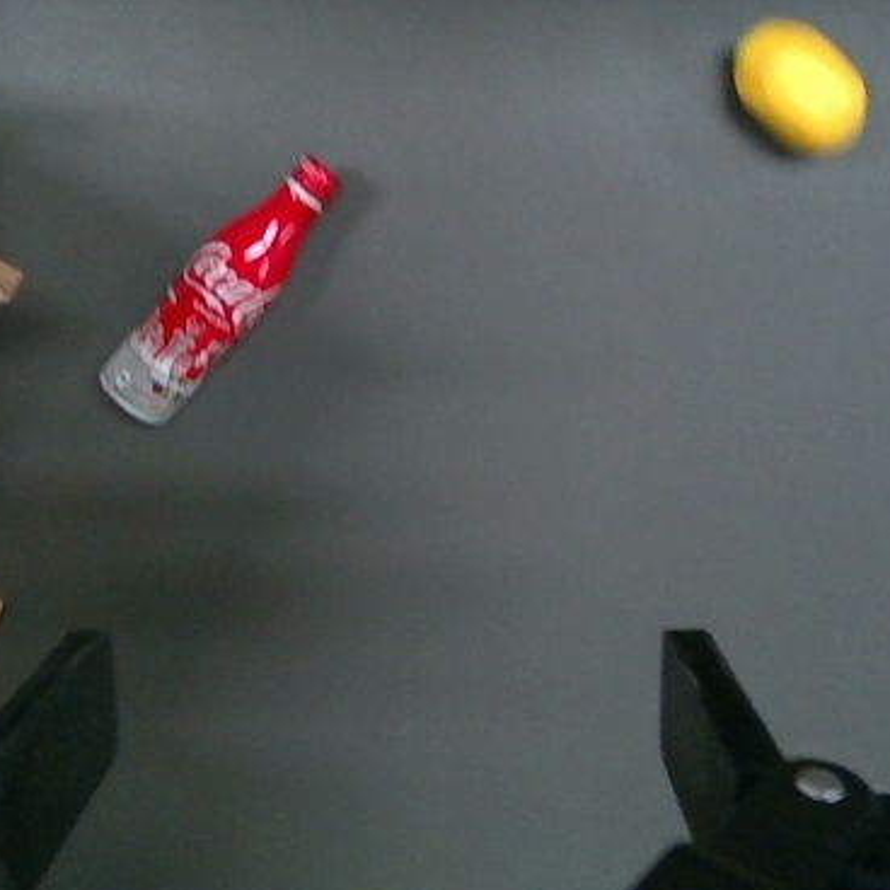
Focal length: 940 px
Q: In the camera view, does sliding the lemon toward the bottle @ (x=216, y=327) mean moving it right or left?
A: left
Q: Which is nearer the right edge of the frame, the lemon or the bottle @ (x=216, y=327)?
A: the lemon
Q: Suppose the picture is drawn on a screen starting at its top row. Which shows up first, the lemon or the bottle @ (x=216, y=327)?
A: the lemon
